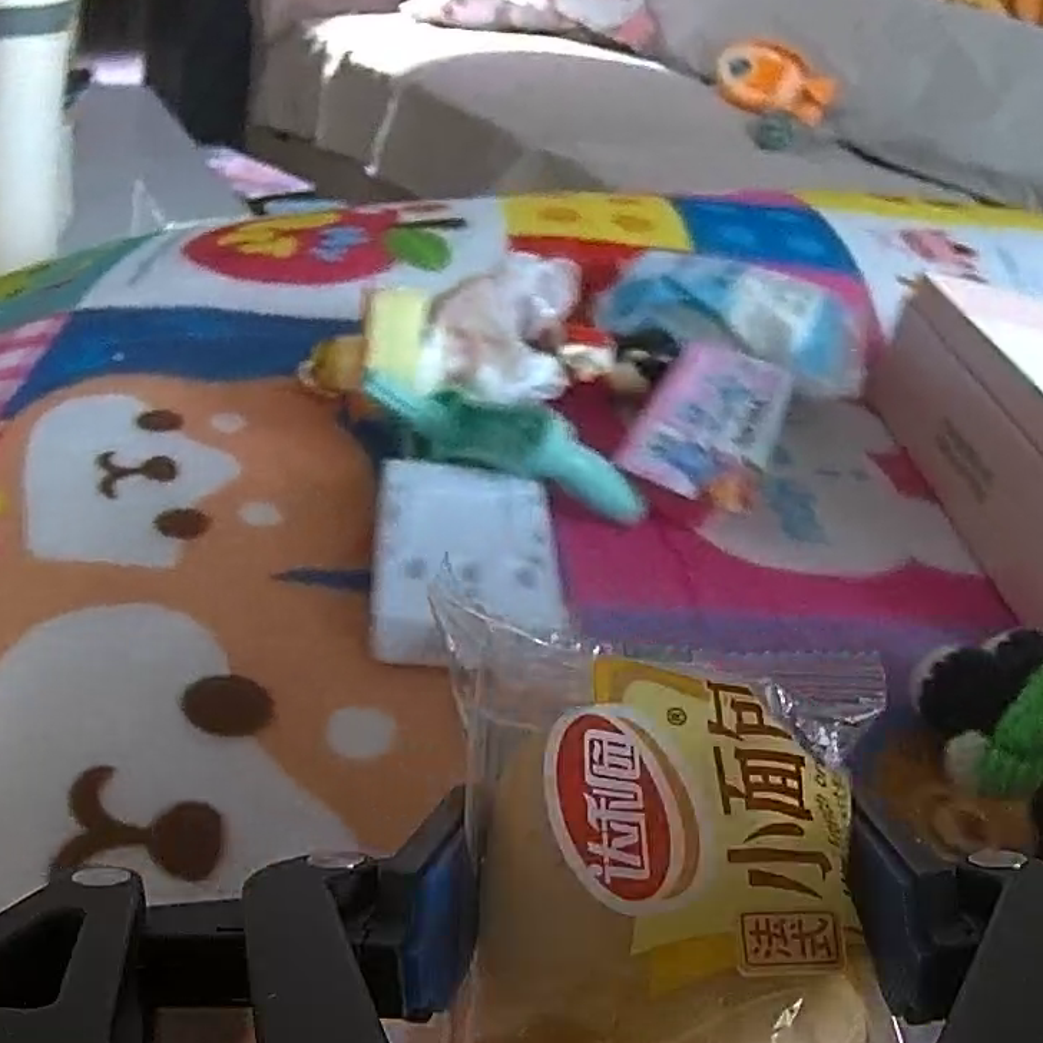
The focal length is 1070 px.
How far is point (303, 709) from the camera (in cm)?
24.0
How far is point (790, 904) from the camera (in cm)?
11.8
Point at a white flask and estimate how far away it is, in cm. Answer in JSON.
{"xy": [20, 109], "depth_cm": 56.8}
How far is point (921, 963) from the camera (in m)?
0.10
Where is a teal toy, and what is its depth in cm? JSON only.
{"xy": [515, 439], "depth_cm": 31.7}
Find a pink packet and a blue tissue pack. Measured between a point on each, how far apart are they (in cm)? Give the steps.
Pink packet: pixel (715, 410), depth ≈ 37.8 cm
Blue tissue pack: pixel (758, 317), depth ≈ 43.2 cm
Offset in the image plane ≈ 5.0 cm
Depth offset = 43.2 − 37.8 = 5.4 cm
Straight-line distance = √(offset in the image plane² + depth offset²) = √(5.0² + 5.4²) = 7.4 cm
